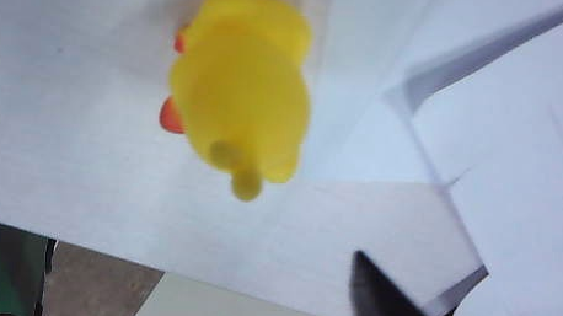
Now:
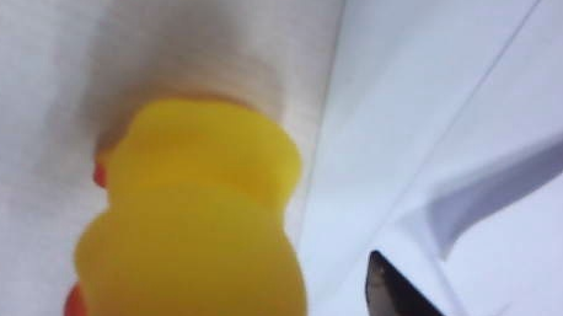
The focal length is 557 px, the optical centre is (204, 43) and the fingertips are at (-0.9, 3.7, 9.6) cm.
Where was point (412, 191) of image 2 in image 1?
[393, 70]
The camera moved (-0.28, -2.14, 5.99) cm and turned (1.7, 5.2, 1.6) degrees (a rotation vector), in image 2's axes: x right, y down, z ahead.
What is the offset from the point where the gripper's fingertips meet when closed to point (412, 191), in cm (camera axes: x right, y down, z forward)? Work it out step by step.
Same point in image 1: (393, 70)
Lens distortion: small
Without the rotation = (393, 70) rotated by (-1.7, -5.2, -1.6) degrees = (339, 81)
Disparity in y = 81 - 191 = -110 px
Pixels from centre = 81 - 43 = 38 px
Depth = (focal length · move down - pixels from centre · move ahead) / disparity = (557 · (-2.14) - 38 · 5.99) / (-110) = (-1191.98 - 227.62) / (-110) = -1419.6 / (-110) = 12.9 cm
Right of the camera = (x - centre x) · depth / focal length = (412 - 204) · 12.9 / 557 = 4.8 cm
Down from the camera = (y - centre y) · depth / focal length = (191 - 43) · 12.9 / 557 = 3.4 cm
Offset = (right, down, depth) - fingertips = (4.8, 3.4, 12.9) - (-0.9, 3.7, 9.6) = (5.7, -0.3, 3.3) cm
If I closed now, would that point be between the fingertips? no
